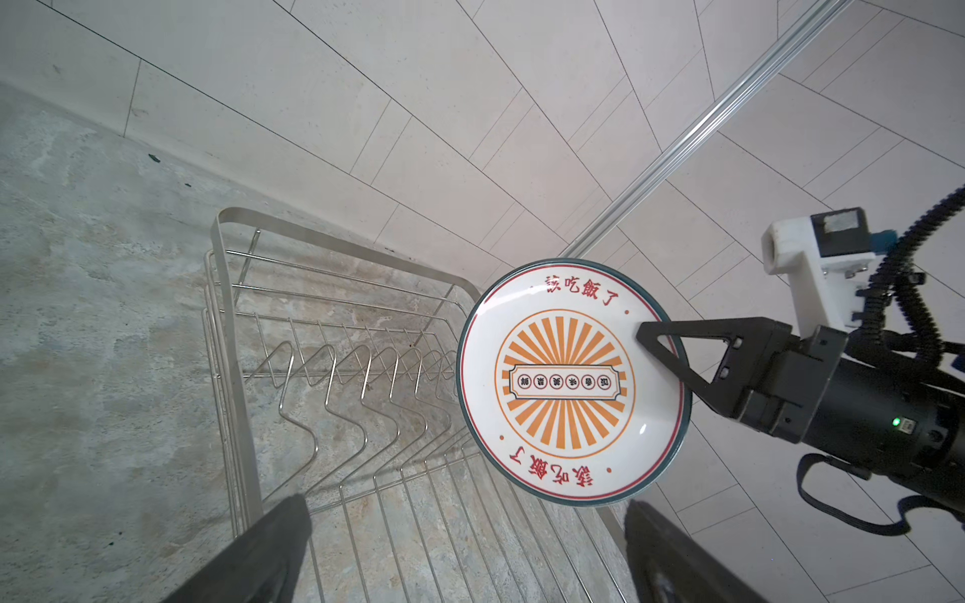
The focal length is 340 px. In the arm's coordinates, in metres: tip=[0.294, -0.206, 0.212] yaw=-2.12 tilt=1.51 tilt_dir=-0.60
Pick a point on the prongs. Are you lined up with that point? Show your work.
Prongs: pixel (329, 388)
Going straight down, the gripper lands: below the picture
Offset right in the picture ≈ -0.020 m
Offset up in the picture ≈ 0.182 m
Picture right, in the arm's axes = (cos(yaw), sin(yaw)) = (cos(-2.12), sin(-2.12)) = (-0.522, -0.853)
Picture up, in the arm's axes = (-sin(yaw), cos(yaw)) = (0.853, -0.522)
Move = offset right × picture right + offset up × picture up = -0.020 × (-0.522, -0.853) + 0.182 × (0.853, -0.522) = (0.166, -0.078) m
Goal = tip + move = (0.294, -0.206) + (0.166, -0.078) = (0.460, -0.284) m
Distance to move = √(0.166² + (-0.078)²) = 0.183 m
Lined up (within 0.02 m)? 0.183 ≥ 0.02, so no
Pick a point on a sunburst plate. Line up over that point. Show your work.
Sunburst plate: pixel (569, 380)
Going straight down, the gripper lands: below the picture
Offset right in the picture ≈ 0.129 m
Offset up in the picture ≈ 0.162 m
Picture right, in the arm's axes = (cos(yaw), sin(yaw)) = (cos(-2.12), sin(-2.12)) = (-0.522, -0.853)
Picture up, in the arm's axes = (-sin(yaw), cos(yaw)) = (0.853, -0.522)
Move = offset right × picture right + offset up × picture up = 0.129 × (-0.522, -0.853) + 0.162 × (0.853, -0.522) = (0.071, -0.195) m
Goal = tip + move = (0.294, -0.206) + (0.071, -0.195) = (0.365, -0.401) m
Distance to move = √(0.071² + (-0.195)²) = 0.208 m
Lined up to begin with (within 0.02 m)? 0.208 ≥ 0.02, so no
